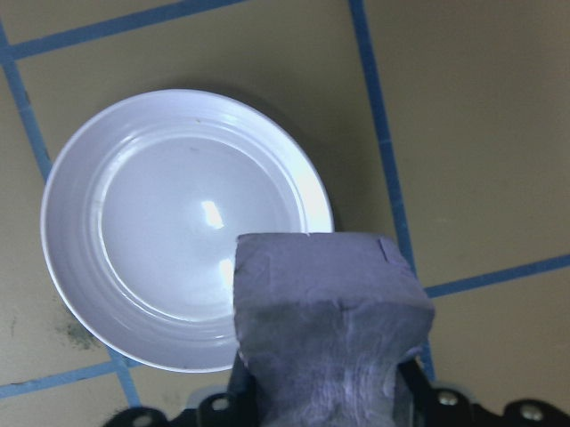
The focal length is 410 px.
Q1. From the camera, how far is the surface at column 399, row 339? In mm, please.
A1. 135 mm

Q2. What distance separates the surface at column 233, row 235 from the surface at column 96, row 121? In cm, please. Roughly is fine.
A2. 12 cm

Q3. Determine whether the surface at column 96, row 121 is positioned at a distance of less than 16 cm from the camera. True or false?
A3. false

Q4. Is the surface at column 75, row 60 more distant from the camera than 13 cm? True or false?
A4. true

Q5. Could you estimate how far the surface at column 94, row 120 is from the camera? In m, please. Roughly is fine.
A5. 0.26 m

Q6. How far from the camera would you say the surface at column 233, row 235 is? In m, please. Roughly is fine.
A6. 0.31 m

